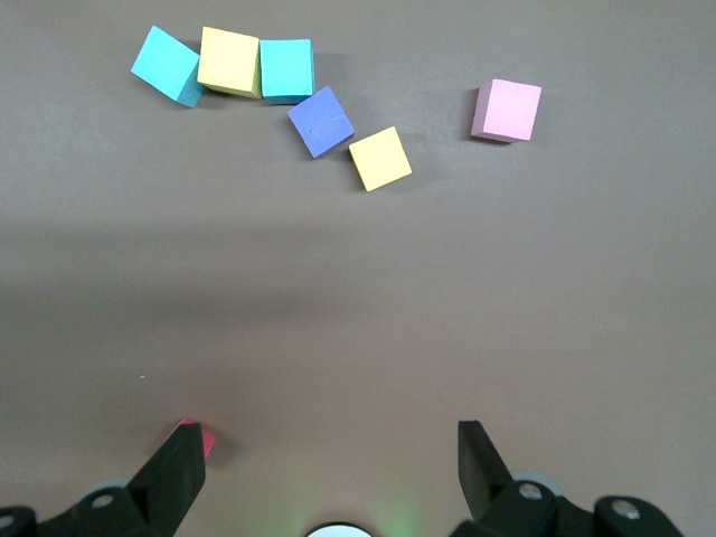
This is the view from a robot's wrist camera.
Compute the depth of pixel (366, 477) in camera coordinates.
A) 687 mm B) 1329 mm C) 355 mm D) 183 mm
A
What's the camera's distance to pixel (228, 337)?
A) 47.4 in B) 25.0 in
B
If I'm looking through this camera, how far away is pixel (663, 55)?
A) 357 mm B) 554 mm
B
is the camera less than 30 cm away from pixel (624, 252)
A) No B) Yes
A
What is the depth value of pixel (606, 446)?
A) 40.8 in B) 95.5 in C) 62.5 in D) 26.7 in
D
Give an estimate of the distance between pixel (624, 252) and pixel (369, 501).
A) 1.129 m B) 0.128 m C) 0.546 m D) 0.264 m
C
